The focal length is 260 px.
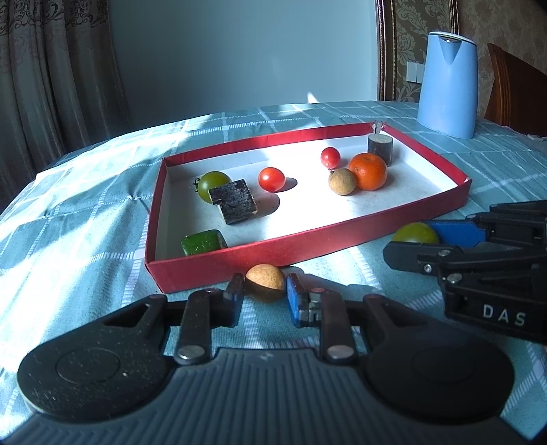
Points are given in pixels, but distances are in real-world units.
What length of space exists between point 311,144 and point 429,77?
0.36 meters

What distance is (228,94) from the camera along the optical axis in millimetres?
1050

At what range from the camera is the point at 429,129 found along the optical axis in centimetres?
44.4

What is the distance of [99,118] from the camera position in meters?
0.94

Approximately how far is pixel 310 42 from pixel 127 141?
843 millimetres

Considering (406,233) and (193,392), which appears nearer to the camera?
(193,392)

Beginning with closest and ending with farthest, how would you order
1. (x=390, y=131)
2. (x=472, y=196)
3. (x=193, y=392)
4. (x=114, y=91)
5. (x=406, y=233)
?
(x=193, y=392)
(x=406, y=233)
(x=472, y=196)
(x=390, y=131)
(x=114, y=91)

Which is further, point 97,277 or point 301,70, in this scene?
point 301,70

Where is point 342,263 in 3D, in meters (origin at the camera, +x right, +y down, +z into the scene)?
(0.057, 0.034, 0.183)

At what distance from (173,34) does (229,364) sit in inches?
49.59

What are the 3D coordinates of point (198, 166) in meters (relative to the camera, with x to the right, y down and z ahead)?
(-0.085, -0.063, 0.309)

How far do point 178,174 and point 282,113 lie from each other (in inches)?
12.87

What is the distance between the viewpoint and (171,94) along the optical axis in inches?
41.48

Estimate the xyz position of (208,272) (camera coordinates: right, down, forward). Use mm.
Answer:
(-39, 37, 164)

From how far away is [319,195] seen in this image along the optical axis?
257mm

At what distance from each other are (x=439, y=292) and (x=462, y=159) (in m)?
0.30

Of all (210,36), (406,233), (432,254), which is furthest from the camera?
(210,36)

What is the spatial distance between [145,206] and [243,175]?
0.12m

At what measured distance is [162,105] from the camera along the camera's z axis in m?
1.08

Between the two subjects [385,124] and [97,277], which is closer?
[97,277]

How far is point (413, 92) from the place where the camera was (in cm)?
85.8

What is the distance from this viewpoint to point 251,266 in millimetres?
171

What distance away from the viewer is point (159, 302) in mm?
88
